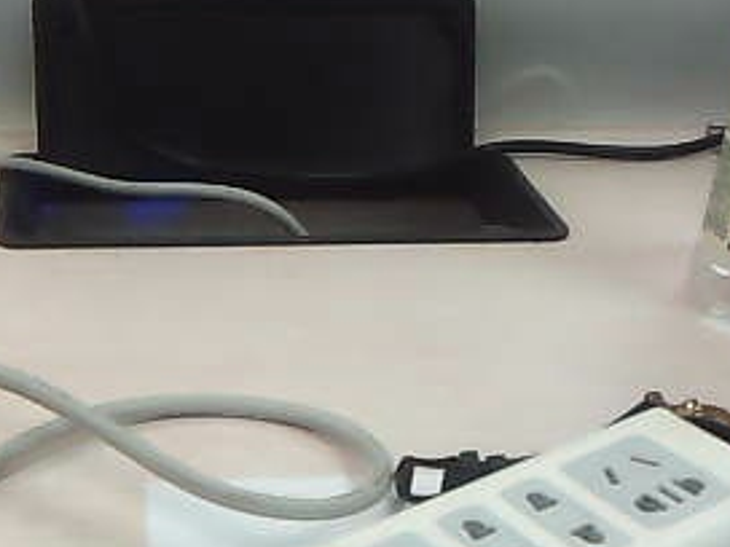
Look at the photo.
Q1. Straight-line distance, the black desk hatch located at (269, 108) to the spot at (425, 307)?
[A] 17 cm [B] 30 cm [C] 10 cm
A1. [A] 17 cm

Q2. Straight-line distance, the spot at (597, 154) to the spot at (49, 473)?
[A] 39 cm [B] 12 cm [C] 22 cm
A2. [A] 39 cm

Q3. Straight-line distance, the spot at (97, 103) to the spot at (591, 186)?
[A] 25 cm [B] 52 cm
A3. [A] 25 cm

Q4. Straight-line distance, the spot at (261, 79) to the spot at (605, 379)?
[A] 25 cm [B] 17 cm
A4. [A] 25 cm

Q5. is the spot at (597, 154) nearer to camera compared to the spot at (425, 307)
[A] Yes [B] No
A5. [B] No

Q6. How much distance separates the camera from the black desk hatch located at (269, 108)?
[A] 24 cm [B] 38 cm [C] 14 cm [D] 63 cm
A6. [D] 63 cm

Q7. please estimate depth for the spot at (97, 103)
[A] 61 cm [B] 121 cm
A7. [A] 61 cm

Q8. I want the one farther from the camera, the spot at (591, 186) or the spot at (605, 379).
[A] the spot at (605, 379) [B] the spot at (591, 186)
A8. [B] the spot at (591, 186)

